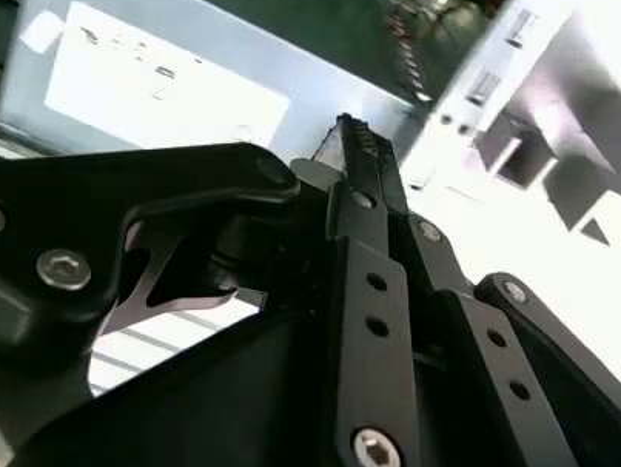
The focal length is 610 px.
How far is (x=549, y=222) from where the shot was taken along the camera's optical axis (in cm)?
42.6

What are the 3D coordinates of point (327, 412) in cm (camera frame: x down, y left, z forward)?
(2.0, -0.2, 6.9)

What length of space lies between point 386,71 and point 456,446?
0.557 ft

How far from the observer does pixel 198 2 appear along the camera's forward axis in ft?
0.645

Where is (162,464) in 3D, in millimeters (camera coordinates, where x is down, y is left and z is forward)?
(23, 15, 63)

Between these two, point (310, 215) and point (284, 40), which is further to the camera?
point (284, 40)

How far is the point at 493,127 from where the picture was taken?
14.60 inches

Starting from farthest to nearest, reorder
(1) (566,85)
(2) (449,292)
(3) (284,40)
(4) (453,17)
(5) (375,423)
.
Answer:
(1) (566,85) > (4) (453,17) > (3) (284,40) > (2) (449,292) > (5) (375,423)

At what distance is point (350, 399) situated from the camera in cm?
7.2

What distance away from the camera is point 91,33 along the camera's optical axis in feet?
0.669

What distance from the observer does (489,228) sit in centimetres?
43.1

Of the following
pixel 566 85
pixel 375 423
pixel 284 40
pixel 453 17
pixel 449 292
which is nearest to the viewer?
pixel 375 423

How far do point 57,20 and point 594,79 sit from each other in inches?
11.81

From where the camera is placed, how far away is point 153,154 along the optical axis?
10.4 cm

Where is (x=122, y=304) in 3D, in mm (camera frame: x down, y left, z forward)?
(11, 30, 100)

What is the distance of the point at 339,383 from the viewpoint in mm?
74

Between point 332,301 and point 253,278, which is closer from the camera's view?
point 332,301

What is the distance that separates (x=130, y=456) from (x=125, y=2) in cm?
17.3

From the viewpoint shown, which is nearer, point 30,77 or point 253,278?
point 253,278

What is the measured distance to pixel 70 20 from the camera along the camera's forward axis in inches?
7.94

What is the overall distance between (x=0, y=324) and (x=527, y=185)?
33.1 centimetres

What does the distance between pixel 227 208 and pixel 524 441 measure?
0.060 m

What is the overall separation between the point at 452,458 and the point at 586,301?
1.411 ft
